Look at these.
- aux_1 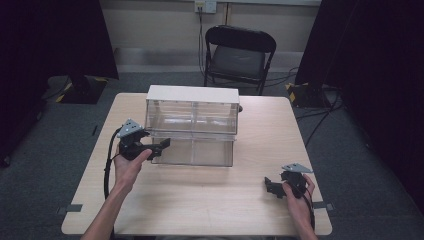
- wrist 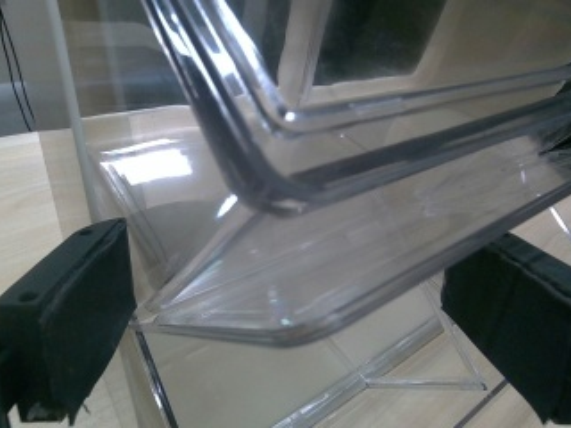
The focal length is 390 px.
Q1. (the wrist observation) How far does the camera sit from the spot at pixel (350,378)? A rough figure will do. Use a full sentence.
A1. From the lens, the spot at pixel (350,378) is about 0.25 m away.

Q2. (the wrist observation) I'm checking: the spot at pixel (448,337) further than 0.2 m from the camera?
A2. yes

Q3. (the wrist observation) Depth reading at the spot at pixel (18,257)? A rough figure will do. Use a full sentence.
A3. The estimated depth of the spot at pixel (18,257) from the camera is 0.26 m.

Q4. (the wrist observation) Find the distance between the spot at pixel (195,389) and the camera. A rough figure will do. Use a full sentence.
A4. The estimated depth of the spot at pixel (195,389) from the camera is 0.22 m.

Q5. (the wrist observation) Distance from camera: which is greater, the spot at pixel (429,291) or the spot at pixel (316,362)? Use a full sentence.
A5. In terms of distance to the camera, between the spot at pixel (429,291) and the spot at pixel (316,362) the larger belongs to the spot at pixel (429,291).

